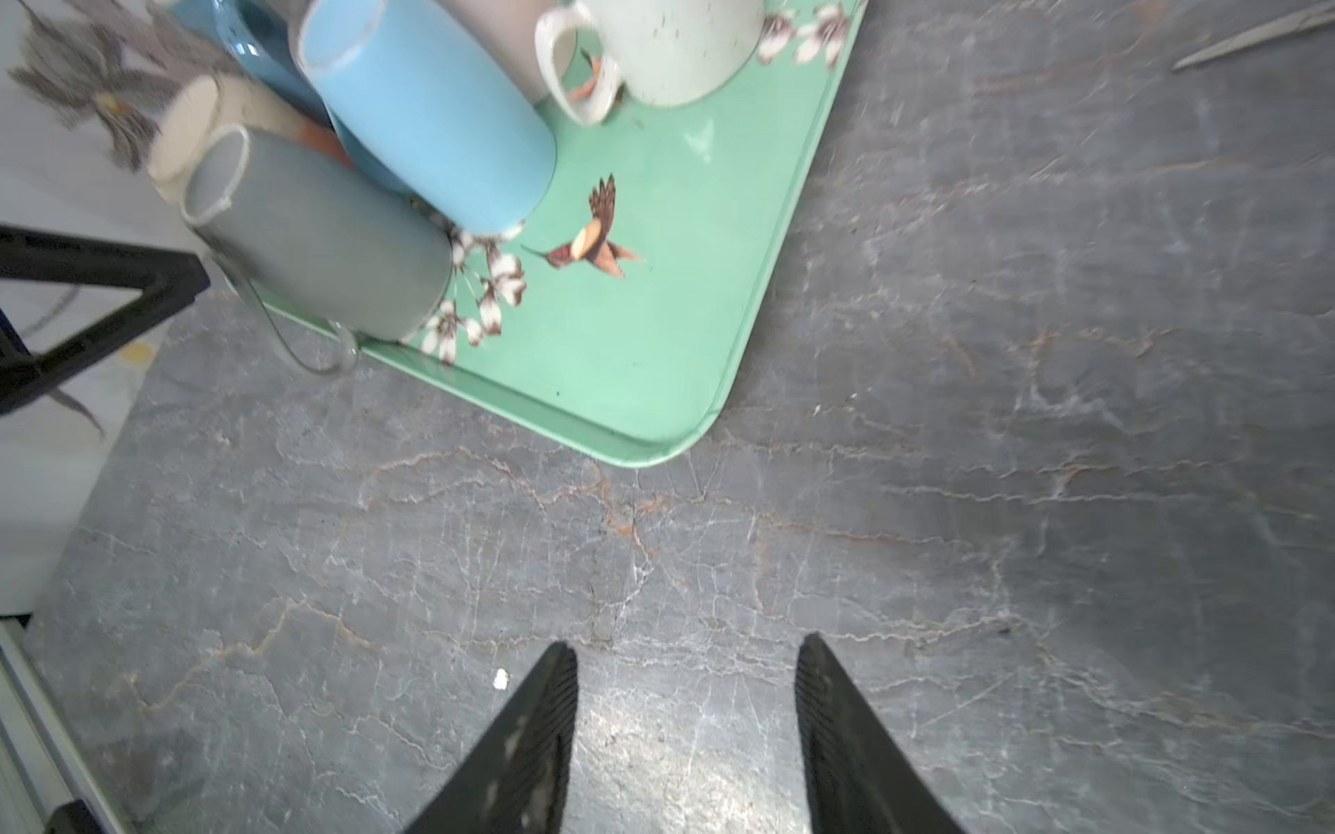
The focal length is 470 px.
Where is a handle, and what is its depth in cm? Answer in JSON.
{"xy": [600, 102], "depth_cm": 26.9}
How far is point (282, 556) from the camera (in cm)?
30.5
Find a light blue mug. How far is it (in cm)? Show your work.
Location: (410, 82)
Opposite edges: (374, 153), (482, 47)
Size in pixels = √((482 − 374)² + (153 − 47)²) = 151 px
True size ≈ 7.4 cm
Distance from the camera = focal length × true size ÷ size in pixels = 470 × 7.4 ÷ 151 = 23.0 cm
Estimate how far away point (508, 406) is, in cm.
25.0
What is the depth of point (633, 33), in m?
0.229
